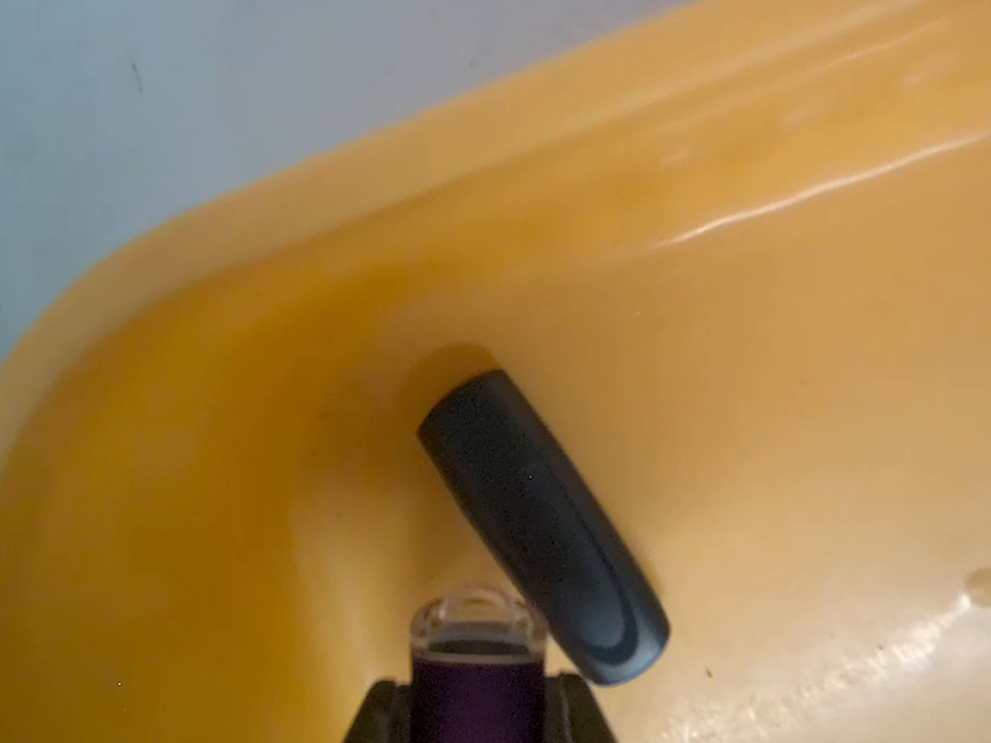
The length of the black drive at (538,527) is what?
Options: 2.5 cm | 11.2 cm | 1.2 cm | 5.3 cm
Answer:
5.3 cm
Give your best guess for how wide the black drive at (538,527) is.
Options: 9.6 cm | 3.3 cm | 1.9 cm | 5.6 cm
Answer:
1.9 cm
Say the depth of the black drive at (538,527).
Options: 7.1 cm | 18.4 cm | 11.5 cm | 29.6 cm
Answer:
11.5 cm
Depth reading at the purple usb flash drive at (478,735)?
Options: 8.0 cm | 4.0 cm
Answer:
8.0 cm
